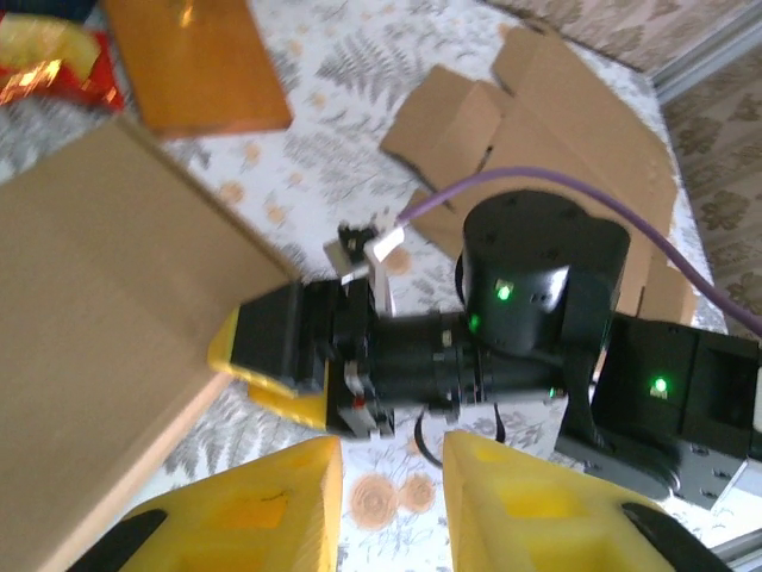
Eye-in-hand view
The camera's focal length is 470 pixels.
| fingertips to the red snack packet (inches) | 14.2 |
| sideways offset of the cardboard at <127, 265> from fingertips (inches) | left: 5.9 |
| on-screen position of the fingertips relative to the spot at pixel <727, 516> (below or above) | above |
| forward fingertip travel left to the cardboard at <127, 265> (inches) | 6.8 |
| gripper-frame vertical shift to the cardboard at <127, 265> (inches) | down: 1.3 |
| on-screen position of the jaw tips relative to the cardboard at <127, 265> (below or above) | below |
